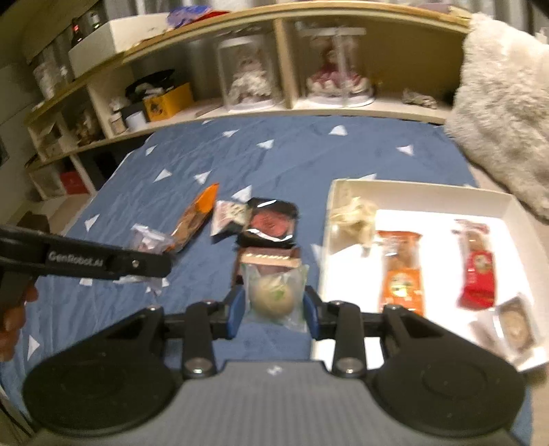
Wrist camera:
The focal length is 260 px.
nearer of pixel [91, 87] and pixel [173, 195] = pixel [173, 195]
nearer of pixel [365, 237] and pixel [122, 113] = pixel [365, 237]
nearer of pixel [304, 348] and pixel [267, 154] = pixel [304, 348]
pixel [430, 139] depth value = 0.453 meters
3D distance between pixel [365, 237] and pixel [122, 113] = 0.925 meters
